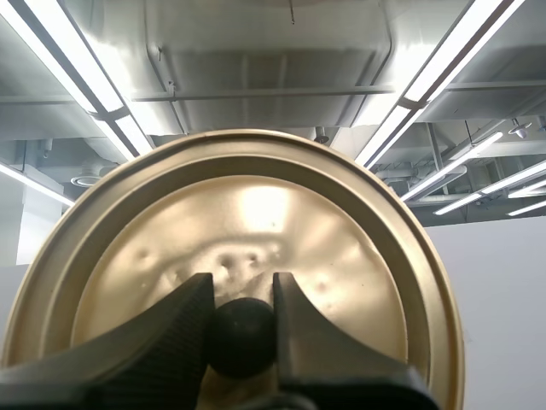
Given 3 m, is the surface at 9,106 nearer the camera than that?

Yes.

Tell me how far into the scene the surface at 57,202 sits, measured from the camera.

2.88 m.

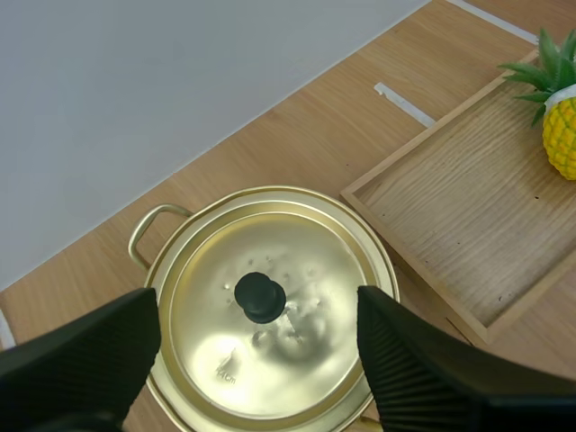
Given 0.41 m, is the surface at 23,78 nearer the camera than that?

Yes.

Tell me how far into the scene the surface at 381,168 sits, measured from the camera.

0.31 m.

